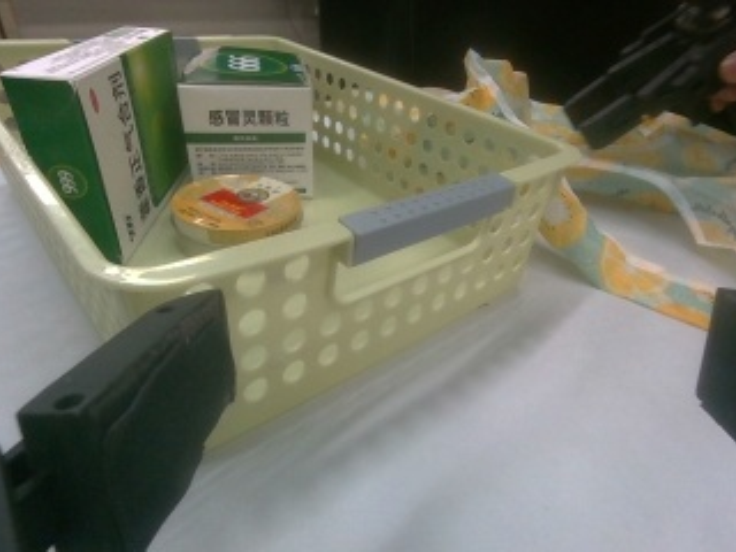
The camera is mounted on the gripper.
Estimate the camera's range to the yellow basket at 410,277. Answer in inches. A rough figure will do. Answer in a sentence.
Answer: It's 8 inches away.
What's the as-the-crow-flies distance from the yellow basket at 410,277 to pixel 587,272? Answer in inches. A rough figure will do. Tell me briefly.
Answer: About 6 inches.
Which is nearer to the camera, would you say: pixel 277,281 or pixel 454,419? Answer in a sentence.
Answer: The nearer one is pixel 277,281.
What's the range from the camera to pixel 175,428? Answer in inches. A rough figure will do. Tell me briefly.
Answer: Looks like 3 inches.
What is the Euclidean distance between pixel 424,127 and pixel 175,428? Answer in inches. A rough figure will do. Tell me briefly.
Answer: About 10 inches, straight-line.
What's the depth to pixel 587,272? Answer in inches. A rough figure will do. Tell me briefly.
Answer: Close to 11 inches.
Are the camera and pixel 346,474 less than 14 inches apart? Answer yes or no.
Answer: yes
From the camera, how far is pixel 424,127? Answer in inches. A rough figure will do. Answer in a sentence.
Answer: I'd estimate 12 inches.
